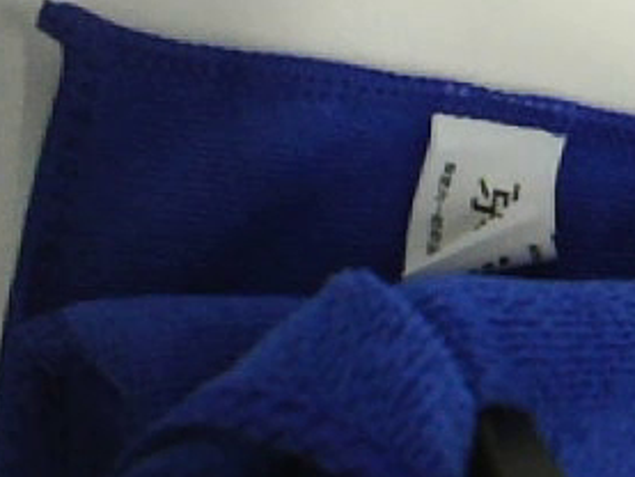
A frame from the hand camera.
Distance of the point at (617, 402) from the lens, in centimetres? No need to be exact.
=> 13 cm
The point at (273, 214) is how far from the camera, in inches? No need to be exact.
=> 7 in
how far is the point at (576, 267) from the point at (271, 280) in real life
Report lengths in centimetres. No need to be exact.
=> 5 cm
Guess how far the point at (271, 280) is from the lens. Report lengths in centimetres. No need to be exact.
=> 17 cm
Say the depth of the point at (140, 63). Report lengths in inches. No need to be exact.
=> 7 in
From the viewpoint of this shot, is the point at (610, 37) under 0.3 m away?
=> yes
